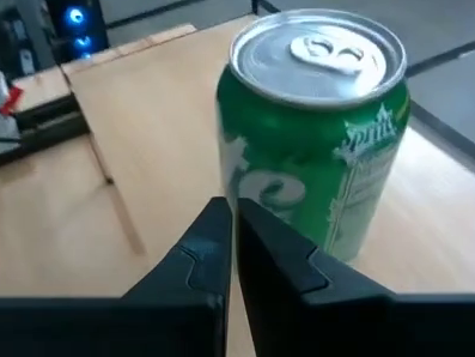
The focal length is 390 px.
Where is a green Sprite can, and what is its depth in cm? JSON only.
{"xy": [315, 96], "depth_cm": 11.0}
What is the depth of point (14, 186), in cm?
45.9
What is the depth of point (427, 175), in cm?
23.5
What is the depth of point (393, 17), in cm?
221.9
